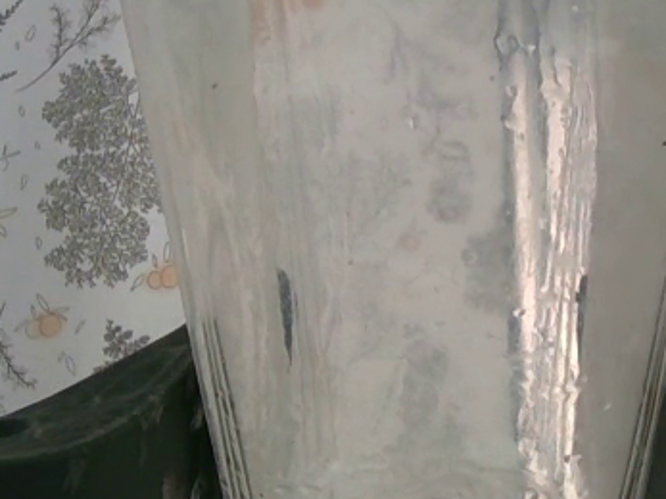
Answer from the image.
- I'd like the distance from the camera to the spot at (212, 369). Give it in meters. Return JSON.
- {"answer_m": 0.106}
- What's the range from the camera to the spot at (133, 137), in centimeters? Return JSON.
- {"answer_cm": 39.2}
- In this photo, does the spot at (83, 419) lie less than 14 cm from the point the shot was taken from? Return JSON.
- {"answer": true}
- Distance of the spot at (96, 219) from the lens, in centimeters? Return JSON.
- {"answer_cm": 38.5}
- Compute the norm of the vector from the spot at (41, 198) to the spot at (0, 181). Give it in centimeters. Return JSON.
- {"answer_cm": 2.3}
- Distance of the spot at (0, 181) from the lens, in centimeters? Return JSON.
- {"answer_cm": 39.4}
